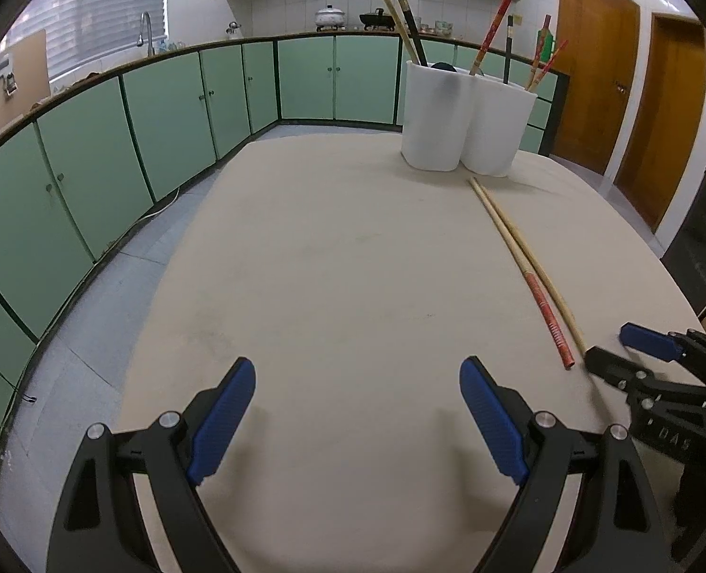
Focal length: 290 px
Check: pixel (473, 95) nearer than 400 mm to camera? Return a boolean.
true
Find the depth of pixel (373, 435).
The camera is 12.3 cm from pixel (373, 435).
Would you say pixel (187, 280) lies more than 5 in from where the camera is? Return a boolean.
true
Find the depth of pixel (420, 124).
Approximately 26.6 cm.
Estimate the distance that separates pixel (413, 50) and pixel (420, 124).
Estimated: 8.6 cm.
